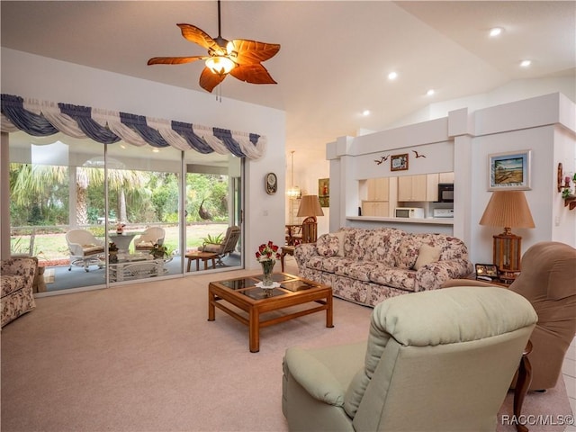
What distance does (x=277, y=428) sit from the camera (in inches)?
70.1

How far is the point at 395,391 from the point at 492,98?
273 inches

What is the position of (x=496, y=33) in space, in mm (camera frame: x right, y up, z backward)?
(2672, 2337, -4133)

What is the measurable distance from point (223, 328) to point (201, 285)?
181 centimetres

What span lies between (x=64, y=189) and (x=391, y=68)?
5252mm

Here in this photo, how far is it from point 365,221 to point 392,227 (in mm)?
492

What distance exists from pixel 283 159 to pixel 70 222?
383 centimetres

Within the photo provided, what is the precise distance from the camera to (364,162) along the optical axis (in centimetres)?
553

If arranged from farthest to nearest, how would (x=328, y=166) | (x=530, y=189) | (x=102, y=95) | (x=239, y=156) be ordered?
(x=328, y=166) > (x=239, y=156) > (x=102, y=95) > (x=530, y=189)

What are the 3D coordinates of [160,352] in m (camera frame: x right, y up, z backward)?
(-1.06, -1.13, -2.67)

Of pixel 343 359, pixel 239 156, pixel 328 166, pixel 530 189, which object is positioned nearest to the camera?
pixel 343 359

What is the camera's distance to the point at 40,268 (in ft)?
13.7

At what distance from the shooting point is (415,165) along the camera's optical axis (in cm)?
484

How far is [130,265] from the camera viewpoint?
5.05 meters

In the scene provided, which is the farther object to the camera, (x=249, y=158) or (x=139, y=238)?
(x=249, y=158)

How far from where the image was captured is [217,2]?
344 cm

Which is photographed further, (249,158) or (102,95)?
(249,158)

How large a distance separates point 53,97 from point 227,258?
11.7 feet

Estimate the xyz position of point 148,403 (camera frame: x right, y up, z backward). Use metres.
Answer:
(-0.86, -1.16, -1.99)

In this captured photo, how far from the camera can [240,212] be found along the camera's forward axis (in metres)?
6.26

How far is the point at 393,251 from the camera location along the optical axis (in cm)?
428

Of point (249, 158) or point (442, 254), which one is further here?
point (249, 158)

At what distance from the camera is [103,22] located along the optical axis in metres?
3.65
